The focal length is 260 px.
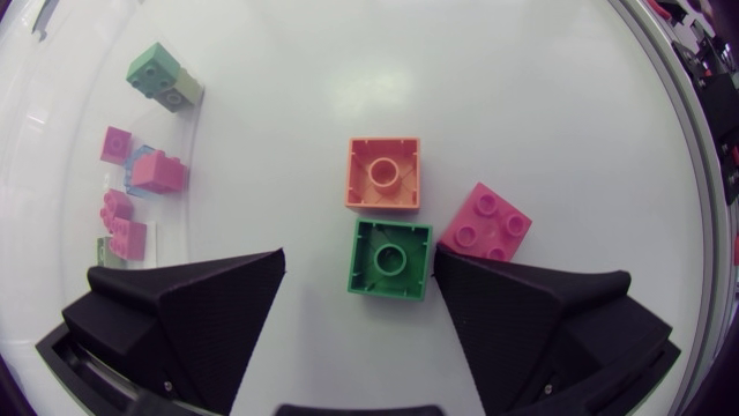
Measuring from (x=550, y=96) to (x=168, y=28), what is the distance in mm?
449

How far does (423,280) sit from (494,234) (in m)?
0.036

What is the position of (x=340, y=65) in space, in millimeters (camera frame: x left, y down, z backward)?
(12, -80, -157)

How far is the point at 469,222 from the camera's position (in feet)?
0.336

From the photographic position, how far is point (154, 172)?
0.426 ft

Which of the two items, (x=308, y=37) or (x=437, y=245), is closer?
(x=437, y=245)

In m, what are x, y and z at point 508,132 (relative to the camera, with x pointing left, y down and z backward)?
(-0.083, -0.031, -0.125)

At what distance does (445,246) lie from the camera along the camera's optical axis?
0.106 m

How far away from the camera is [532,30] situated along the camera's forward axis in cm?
13.6

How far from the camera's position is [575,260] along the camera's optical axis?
0.101m

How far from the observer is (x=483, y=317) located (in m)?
0.067

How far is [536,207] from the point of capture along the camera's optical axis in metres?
0.113

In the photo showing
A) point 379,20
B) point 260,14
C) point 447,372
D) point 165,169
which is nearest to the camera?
point 447,372

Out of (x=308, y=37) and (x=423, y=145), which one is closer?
(x=423, y=145)

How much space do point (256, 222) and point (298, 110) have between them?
0.238 ft

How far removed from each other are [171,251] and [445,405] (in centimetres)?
20.4

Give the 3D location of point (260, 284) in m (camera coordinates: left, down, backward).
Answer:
(0.035, 0.034, -0.084)

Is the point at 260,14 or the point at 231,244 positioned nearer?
the point at 231,244

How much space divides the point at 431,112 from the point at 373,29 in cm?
7.9

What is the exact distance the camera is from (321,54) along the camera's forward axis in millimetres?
162

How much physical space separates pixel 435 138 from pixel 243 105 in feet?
0.431

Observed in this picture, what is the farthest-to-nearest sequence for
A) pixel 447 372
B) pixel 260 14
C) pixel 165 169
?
pixel 260 14
pixel 165 169
pixel 447 372

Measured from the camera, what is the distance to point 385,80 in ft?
0.484
